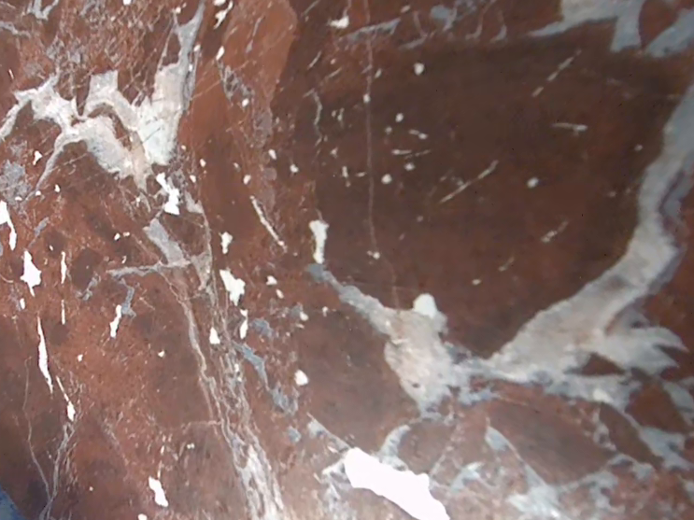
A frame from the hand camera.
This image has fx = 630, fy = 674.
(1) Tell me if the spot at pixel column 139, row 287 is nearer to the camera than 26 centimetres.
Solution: yes
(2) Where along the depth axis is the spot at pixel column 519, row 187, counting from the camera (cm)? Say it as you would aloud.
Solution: fifteen centimetres
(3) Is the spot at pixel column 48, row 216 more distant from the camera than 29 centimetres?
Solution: no
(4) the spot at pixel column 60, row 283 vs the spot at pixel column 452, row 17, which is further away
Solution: the spot at pixel column 60, row 283
